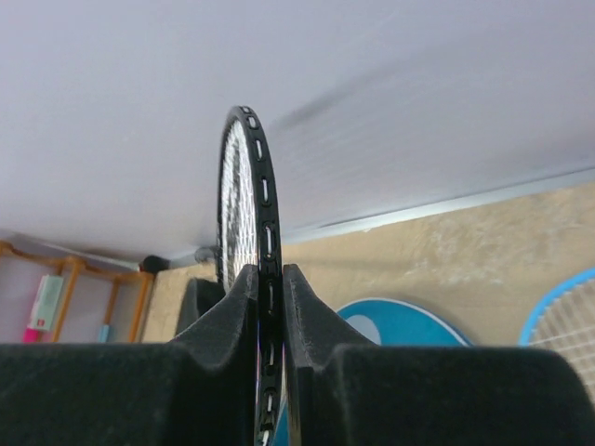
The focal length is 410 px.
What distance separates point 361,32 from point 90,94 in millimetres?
222

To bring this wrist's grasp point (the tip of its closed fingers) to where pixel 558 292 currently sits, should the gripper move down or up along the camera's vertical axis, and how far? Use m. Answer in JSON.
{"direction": "down", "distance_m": 0.036}

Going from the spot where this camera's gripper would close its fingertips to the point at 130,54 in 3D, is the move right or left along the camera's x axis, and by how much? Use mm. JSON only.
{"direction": "left", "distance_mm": 107}

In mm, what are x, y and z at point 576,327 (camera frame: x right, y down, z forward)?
(208, 78, 309)

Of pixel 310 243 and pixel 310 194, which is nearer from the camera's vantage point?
pixel 310 194

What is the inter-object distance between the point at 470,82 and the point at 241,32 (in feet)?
0.507

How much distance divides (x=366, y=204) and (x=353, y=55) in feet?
0.768

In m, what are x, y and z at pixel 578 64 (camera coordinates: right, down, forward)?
(0.170, -0.096, 0.253)

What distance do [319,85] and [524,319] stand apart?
25.5 centimetres

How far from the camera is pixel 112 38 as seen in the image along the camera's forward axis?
263 millimetres

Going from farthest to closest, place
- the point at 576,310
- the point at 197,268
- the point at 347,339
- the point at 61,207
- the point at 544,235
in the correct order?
the point at 197,268 > the point at 61,207 > the point at 544,235 > the point at 576,310 > the point at 347,339

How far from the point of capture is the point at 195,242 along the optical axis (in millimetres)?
710

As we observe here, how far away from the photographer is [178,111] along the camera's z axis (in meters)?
0.337

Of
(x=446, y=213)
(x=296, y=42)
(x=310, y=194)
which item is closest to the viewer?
(x=296, y=42)

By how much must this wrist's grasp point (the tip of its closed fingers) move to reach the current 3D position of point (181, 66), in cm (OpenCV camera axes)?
(-7.3, -12.9, 13.5)

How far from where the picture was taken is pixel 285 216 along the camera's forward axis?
538 mm

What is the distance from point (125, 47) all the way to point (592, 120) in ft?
1.096

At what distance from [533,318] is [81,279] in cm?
90.0

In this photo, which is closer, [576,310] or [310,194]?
[576,310]

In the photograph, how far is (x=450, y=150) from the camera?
1.168ft

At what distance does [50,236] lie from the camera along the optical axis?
78.4cm

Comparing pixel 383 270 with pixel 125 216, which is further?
pixel 125 216

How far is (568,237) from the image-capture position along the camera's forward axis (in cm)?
34.3

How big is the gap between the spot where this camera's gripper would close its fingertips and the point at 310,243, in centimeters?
41.1

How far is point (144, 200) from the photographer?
0.537 metres

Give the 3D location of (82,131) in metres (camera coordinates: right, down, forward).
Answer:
(-0.209, -0.089, 0.380)

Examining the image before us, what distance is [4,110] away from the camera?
1.169 feet
